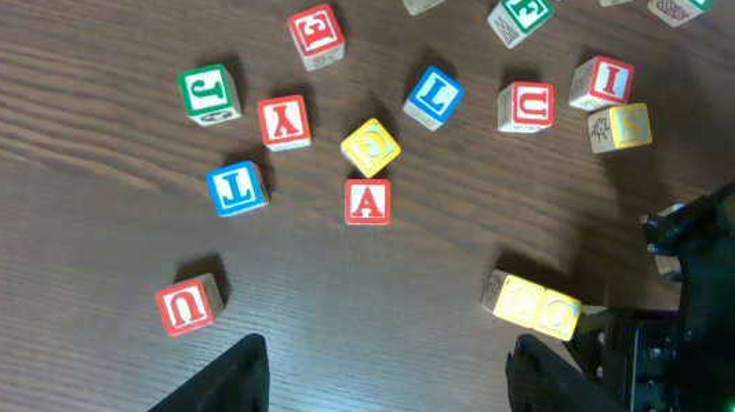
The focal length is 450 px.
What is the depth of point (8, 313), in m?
0.30
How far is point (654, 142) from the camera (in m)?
0.36
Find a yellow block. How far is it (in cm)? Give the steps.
Location: (371, 148)
Endpoints: (352, 163), (388, 133)
Apparent size = sqrt((388 - 352)**2 + (163 - 133)**2) = 47 px
True size ~ 3.2 cm
Depth = focal length * true size / apparent size = 450 * 3.2 / 47 = 30.6 cm
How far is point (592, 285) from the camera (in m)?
0.35
